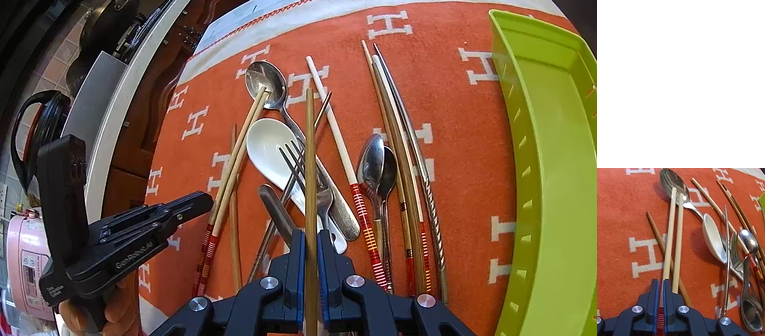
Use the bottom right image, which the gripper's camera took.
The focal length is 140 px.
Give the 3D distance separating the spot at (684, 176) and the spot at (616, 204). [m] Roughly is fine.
They're about 0.13 m apart.

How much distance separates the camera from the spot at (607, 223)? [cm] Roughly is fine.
Looks like 14 cm.

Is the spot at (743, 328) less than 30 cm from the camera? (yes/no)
yes

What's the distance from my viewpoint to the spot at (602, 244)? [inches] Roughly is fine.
Around 5 in.

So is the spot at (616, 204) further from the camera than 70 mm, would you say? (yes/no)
yes

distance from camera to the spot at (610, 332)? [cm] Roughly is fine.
Somewhere near 6 cm.

